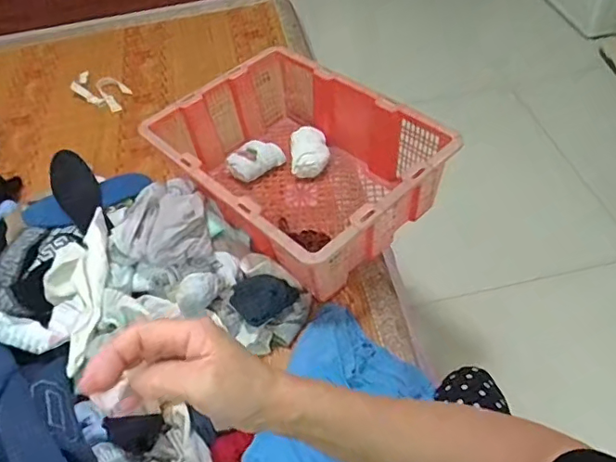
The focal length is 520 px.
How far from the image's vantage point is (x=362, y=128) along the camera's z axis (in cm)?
95.1

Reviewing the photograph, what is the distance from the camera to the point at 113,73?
1.295 metres

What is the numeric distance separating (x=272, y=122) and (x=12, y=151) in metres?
0.575

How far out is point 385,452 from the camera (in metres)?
0.368

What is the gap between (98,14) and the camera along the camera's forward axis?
229.1 cm

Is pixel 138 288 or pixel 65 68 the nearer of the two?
pixel 138 288

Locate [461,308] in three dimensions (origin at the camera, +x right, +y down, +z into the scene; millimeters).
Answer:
(393, 198, 1320)

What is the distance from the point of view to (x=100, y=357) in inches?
13.81

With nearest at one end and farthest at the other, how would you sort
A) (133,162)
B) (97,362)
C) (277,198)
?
(97,362) < (277,198) < (133,162)

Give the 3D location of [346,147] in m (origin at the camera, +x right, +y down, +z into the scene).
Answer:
(0.076, -0.163, 1.014)

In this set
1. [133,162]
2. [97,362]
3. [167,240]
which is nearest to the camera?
[97,362]

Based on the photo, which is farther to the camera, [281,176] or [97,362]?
[281,176]

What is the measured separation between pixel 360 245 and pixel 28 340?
501 millimetres

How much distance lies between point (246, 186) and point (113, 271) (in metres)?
0.303

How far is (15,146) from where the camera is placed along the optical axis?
3.748 ft

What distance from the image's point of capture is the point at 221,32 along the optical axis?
1.413m

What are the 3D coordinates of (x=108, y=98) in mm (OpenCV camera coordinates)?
(-478, -316, 1234)

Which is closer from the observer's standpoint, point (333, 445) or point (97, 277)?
point (333, 445)

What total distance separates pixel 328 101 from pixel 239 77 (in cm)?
18.2

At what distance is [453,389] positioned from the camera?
66.9cm

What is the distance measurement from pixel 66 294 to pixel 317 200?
455mm

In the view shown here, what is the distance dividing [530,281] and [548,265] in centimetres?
9.6

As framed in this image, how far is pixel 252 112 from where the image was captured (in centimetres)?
106.7
